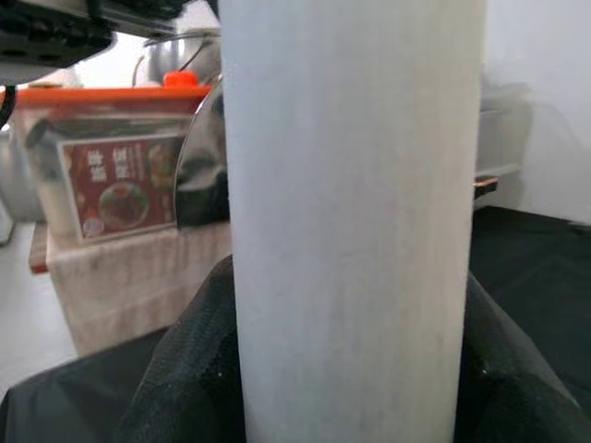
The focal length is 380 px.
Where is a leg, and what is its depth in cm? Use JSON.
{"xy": [351, 232], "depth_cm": 5.0}
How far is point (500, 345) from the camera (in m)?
0.061
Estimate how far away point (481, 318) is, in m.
0.065
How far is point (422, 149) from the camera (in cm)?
5.0
